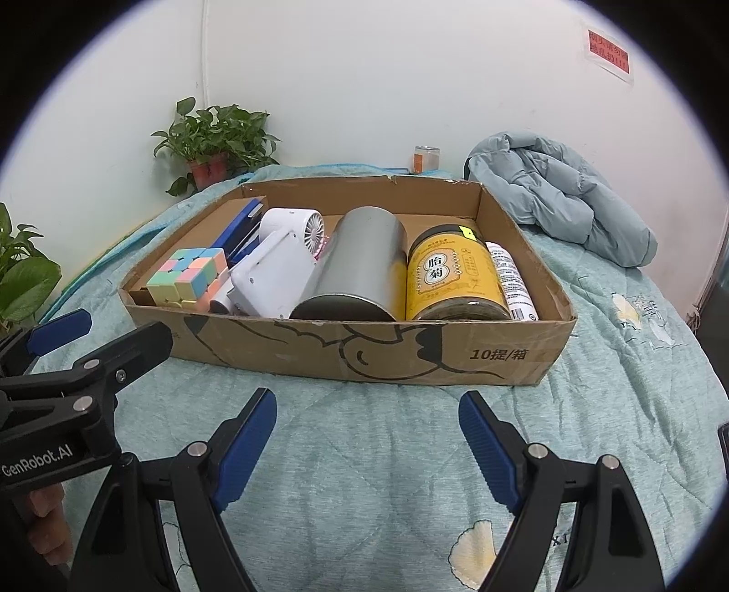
Tell me the distance from the camera to the yellow-labelled jar located at (450,278). Roughly is fine. Use a full sentence.
Answer:
The yellow-labelled jar located at (450,278) is at a depth of 0.18 meters.
Tell me the distance from the camera to the silver metal cylinder tin located at (359,269). Roughly is fine. Use a full sentence.
Answer:
The silver metal cylinder tin located at (359,269) is at a depth of 0.20 meters.
Tell me the distance from the camera to the slim white tube located at (512,283). Roughly is fine. Use a full sentence.
Answer:
The slim white tube located at (512,283) is at a depth of 0.24 meters.
Tell me the distance from the camera to the spot at (366,170). Roughly is fine. Use a full sentence.
Answer:
The spot at (366,170) is at a depth of 0.78 meters.
Tell me the distance from the camera to the spot at (199,404). Roughly is fine. Use a full sentence.
Answer:
The spot at (199,404) is at a depth of 0.20 meters.
